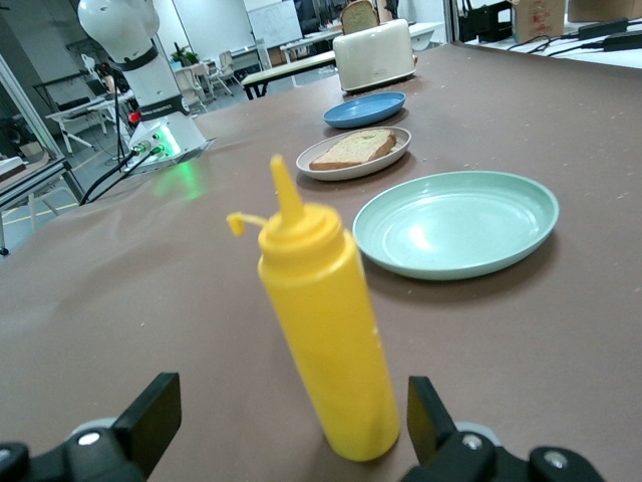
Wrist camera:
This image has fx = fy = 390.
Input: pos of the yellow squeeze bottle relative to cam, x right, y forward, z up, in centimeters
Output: (-0.5, 16.0, -1.1)
